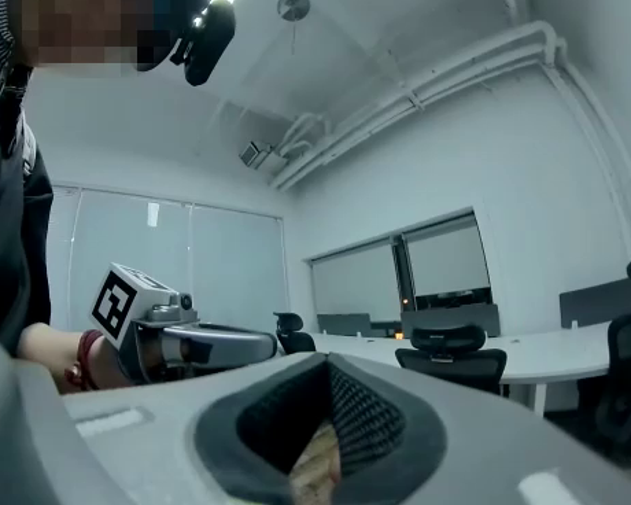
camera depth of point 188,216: 2.1 metres
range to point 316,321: 2.9 metres
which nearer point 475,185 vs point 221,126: point 475,185
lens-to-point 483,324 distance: 1.2 metres
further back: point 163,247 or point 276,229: point 276,229
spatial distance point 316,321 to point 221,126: 3.0 metres
